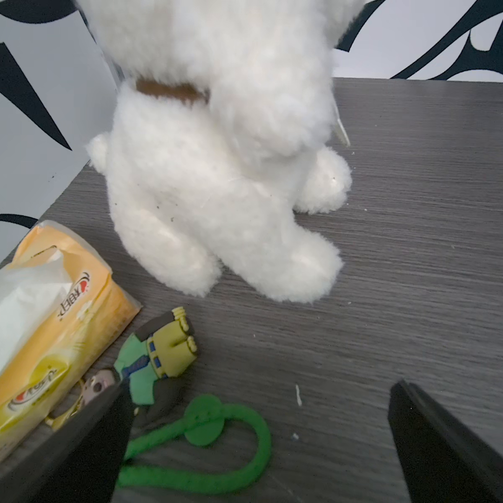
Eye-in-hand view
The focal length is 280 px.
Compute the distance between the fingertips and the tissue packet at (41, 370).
121 mm
